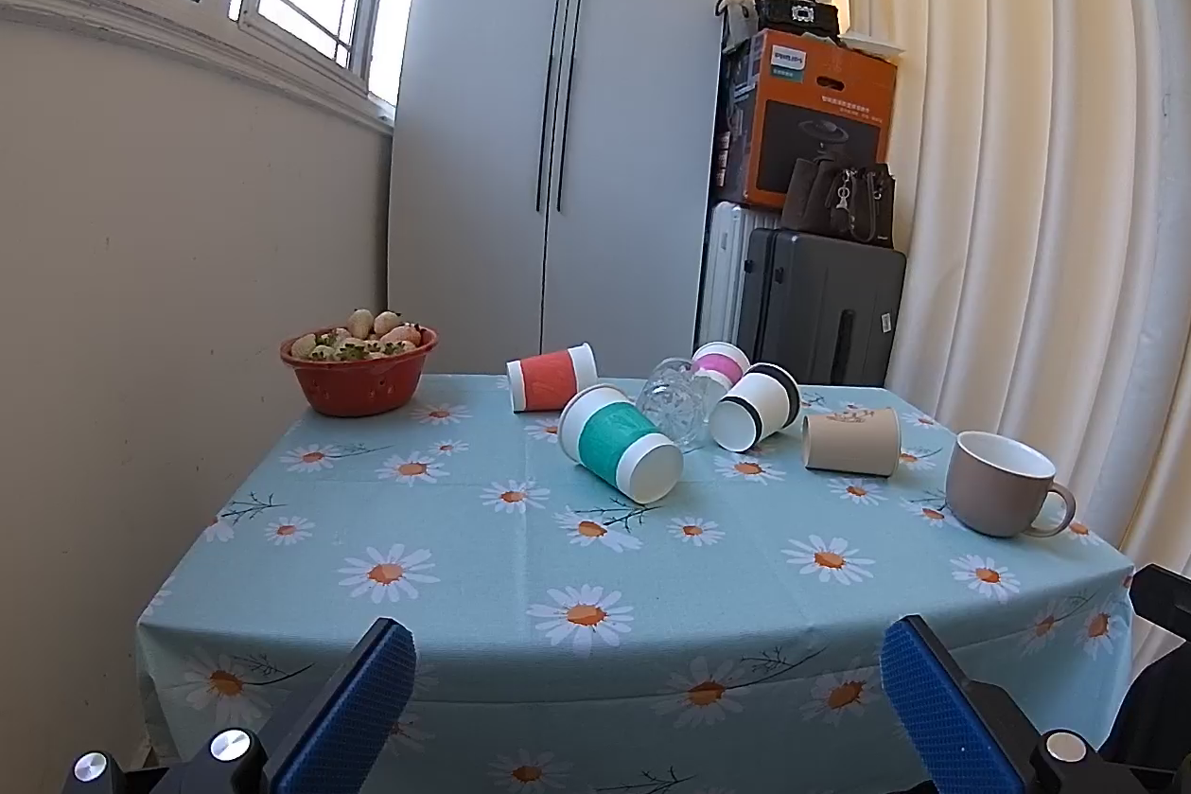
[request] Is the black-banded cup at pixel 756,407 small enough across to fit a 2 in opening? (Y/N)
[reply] N
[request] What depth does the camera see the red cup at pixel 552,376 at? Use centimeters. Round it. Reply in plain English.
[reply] Seen from the camera, the red cup at pixel 552,376 lies at a depth of 62 cm.
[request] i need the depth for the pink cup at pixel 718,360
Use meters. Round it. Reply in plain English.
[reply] In this image, the depth of the pink cup at pixel 718,360 is roughly 0.67 m.
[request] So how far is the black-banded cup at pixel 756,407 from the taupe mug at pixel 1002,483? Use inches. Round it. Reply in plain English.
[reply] The estimated distance from the taupe mug at pixel 1002,483 to the black-banded cup at pixel 756,407 is 10 in.
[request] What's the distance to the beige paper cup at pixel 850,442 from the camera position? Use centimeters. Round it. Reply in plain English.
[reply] The estimated depth of the beige paper cup at pixel 850,442 from the camera is 53 cm.
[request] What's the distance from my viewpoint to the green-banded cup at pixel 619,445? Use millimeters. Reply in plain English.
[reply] Seen from the camera, the green-banded cup at pixel 619,445 lies at a depth of 455 mm.
